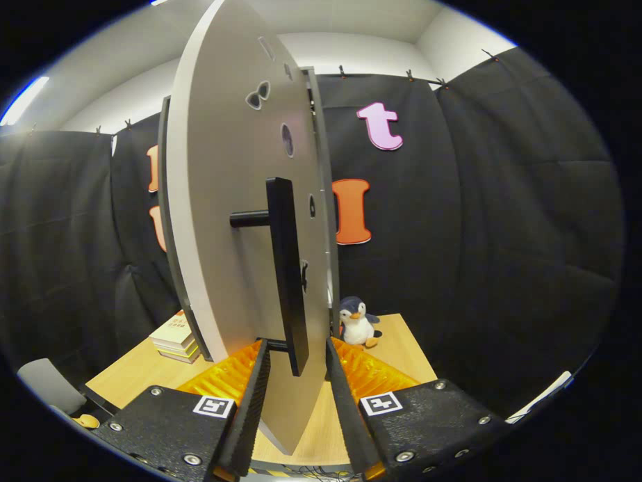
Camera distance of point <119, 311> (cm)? 90.8cm from the camera.
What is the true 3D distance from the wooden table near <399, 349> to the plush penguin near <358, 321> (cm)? It's about 19.2cm.
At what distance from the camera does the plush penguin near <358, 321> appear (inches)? The plush penguin near <358, 321> sits about 27.8in away.
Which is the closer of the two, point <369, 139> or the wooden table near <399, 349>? I'd say the wooden table near <399, 349>.
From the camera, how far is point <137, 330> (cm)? Close to 96.3cm.
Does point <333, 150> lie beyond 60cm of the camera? yes
